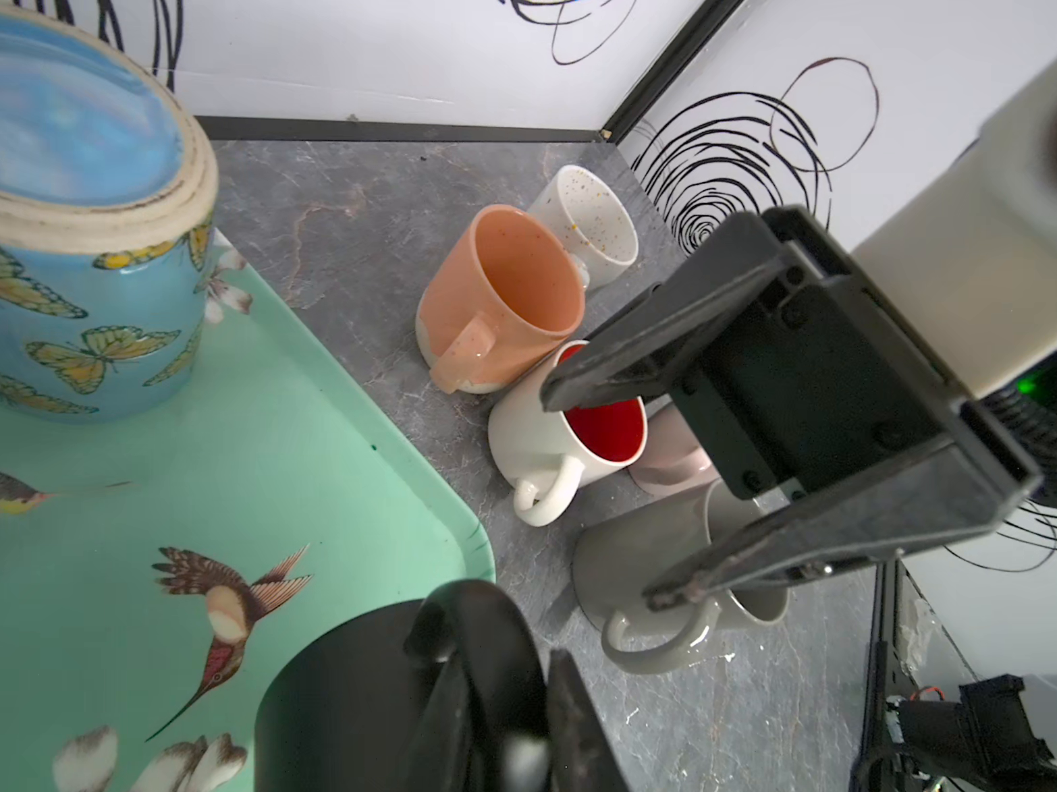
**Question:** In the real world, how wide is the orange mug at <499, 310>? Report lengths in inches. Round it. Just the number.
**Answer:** 3

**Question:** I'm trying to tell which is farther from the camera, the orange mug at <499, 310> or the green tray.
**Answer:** orange mug

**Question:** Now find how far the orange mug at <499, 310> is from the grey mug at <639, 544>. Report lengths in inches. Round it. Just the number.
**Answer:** 6

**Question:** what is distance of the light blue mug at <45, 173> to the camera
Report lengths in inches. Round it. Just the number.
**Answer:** 5

